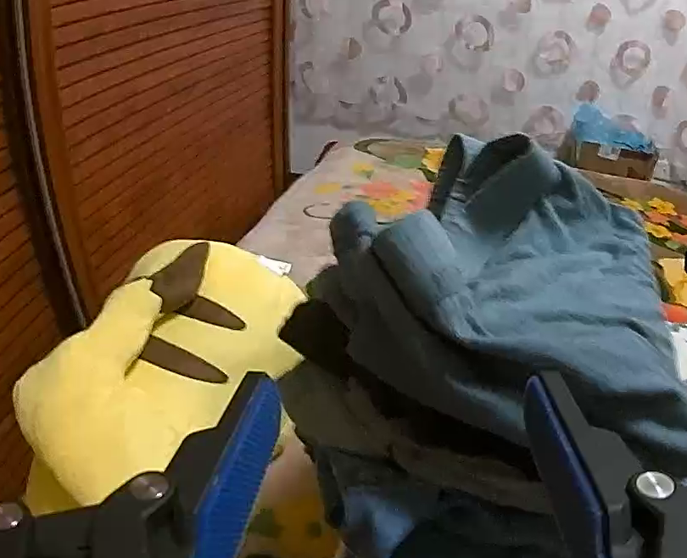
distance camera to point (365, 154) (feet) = 4.3
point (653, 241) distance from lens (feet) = 3.4
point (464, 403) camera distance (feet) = 0.5
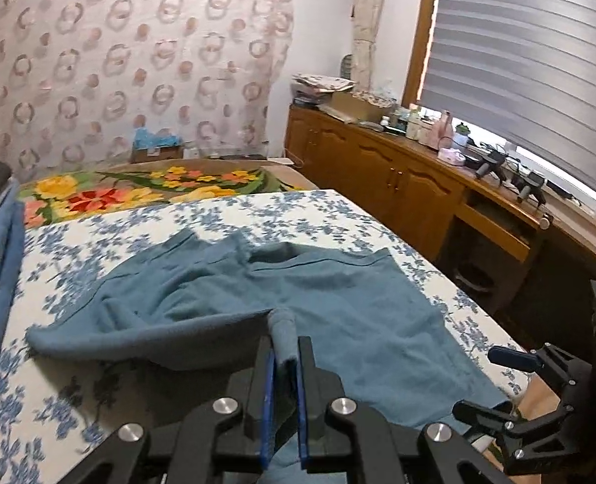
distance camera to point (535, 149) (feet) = 4.0
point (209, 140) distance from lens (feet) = 6.7
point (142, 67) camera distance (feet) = 5.1
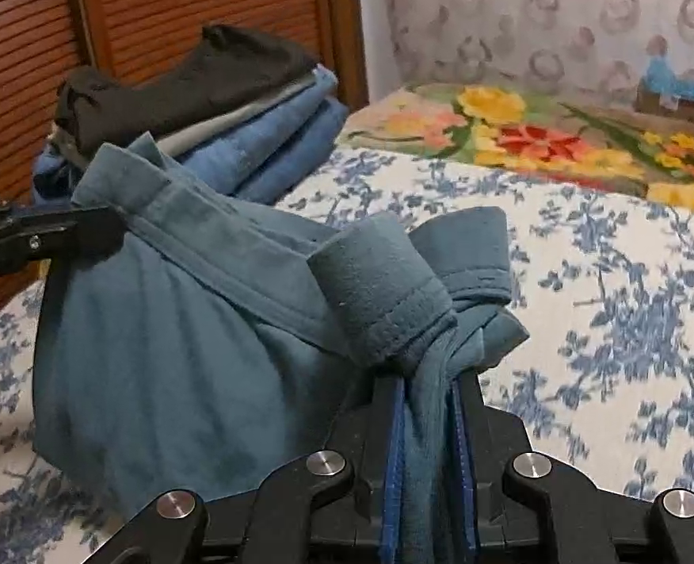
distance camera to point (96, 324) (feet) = 0.6
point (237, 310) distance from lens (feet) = 0.6
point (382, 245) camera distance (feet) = 0.4
